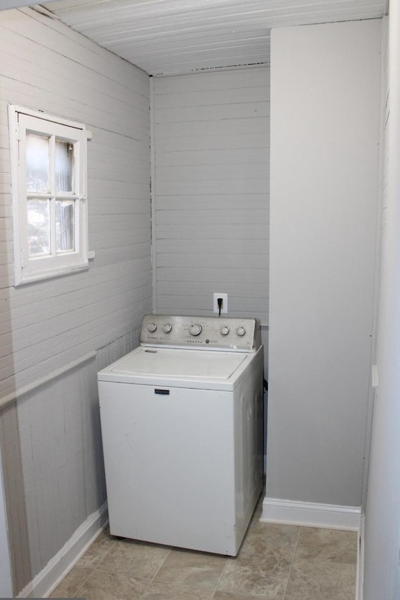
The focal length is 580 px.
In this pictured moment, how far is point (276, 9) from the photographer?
254 centimetres

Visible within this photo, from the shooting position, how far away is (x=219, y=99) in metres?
3.44

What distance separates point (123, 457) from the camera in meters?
2.83

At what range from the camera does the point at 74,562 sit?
2.77 m

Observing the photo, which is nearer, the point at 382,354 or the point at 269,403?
the point at 382,354

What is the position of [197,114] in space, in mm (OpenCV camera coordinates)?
(-12, -1104, 3481)

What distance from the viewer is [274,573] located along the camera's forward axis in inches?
106

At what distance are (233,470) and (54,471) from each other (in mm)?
815

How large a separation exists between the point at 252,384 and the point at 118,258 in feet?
3.27

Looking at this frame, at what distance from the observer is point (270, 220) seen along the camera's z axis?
2.90 meters

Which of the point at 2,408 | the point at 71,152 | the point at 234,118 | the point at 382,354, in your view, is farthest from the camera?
the point at 234,118

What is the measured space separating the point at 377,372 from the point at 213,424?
0.84 m

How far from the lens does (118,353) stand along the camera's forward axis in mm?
3218

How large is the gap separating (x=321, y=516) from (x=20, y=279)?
6.49 feet

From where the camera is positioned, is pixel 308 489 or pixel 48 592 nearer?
pixel 48 592

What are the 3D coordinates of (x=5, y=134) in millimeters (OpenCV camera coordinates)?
(-734, -624, 2208)

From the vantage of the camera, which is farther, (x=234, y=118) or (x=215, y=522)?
(x=234, y=118)

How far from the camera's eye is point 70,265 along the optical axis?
8.82ft

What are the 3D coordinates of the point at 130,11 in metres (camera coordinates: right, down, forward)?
(-0.29, -1.21, 2.47)

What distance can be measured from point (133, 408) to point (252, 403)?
2.15ft

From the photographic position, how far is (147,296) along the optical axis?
11.8 ft

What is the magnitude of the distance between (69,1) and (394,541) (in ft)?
7.39

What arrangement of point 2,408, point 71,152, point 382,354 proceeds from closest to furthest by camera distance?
point 382,354 → point 2,408 → point 71,152
